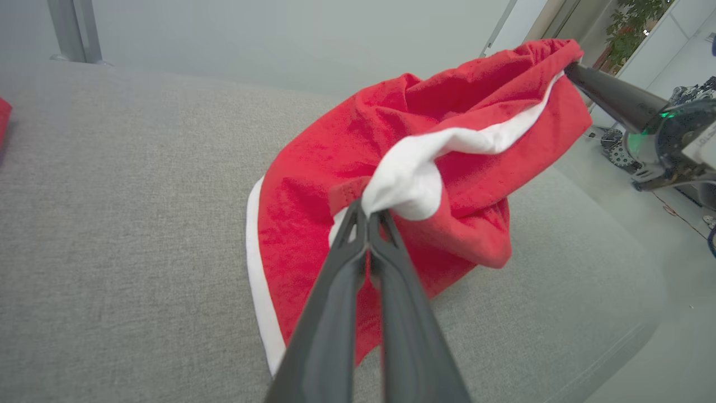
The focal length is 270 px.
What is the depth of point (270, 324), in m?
0.155
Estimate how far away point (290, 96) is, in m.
0.384
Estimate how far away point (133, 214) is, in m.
0.173
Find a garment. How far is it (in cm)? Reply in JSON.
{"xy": [347, 167], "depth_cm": 21.9}
